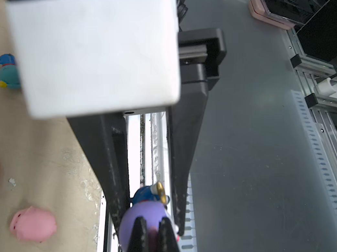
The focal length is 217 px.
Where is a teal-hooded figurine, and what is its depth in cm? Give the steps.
Position in the image: (8, 71)
Endpoints: (4, 54), (10, 88)
Apparent span = sqrt((10 - 4)**2 + (88 - 54)**2) = 35 px
Actual span ~ 4.9 cm
Distance = focal length * actual span / apparent span = 217 * 4.9 / 35 = 30.4 cm
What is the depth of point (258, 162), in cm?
43.4
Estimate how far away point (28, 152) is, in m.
0.288
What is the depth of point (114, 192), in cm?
11.7
